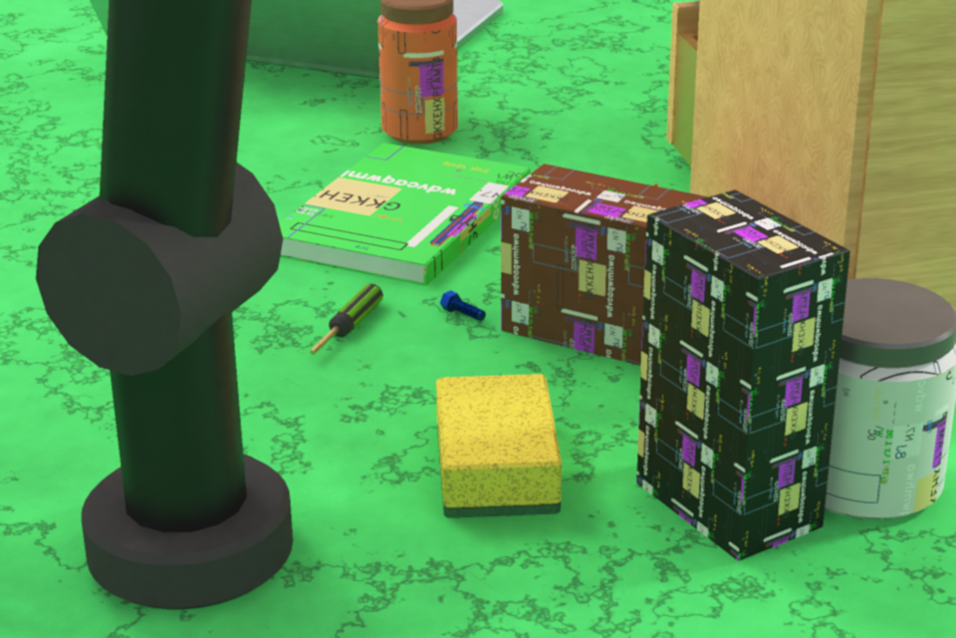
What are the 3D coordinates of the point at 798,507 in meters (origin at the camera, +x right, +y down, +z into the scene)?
(0.175, 0.103, 0.987)

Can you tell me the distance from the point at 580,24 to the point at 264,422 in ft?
2.594

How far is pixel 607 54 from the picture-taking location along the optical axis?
1.702 metres

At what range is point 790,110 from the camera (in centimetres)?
113.4

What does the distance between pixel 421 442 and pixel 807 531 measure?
238 mm

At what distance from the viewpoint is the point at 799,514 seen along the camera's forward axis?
0.990 meters

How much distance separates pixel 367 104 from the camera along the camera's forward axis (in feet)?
5.220

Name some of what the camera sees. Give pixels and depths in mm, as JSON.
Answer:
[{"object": "book", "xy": [399, 213], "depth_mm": 1344}, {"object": "screwdriver", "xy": [352, 313], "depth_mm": 1207}]

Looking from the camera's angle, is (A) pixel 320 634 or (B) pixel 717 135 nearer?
(A) pixel 320 634

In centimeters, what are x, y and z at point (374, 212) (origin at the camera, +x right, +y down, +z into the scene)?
(-7.7, -7.9, 134.6)

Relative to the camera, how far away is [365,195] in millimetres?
1373

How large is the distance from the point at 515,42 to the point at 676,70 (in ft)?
1.109

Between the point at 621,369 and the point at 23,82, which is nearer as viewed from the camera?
the point at 621,369

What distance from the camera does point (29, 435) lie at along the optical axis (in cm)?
110.0

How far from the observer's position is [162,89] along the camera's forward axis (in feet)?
2.697

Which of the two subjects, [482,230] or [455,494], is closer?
[455,494]

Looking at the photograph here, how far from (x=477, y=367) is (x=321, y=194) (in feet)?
0.880

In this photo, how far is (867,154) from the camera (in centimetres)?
104.7
